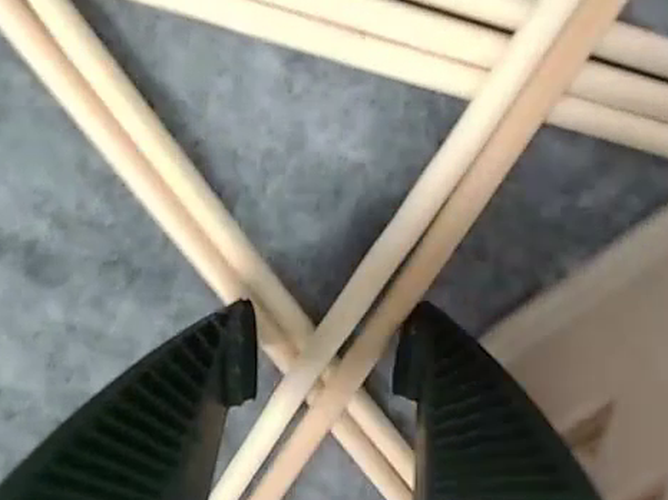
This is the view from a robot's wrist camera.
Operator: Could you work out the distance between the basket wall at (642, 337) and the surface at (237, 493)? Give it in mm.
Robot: Around 92 millimeters, point to point.
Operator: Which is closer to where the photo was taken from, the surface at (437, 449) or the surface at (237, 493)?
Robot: It's the surface at (437, 449).
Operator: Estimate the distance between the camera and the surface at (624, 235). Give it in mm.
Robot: I'd estimate 125 millimeters.
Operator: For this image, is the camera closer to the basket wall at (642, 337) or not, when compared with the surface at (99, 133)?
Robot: Nope
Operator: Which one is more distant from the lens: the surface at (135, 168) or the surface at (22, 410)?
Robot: I'd go with the surface at (22, 410).
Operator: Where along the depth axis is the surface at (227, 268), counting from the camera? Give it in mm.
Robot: Estimated at 122 millimeters.
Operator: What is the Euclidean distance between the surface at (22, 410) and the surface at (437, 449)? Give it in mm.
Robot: I get 93 millimeters.
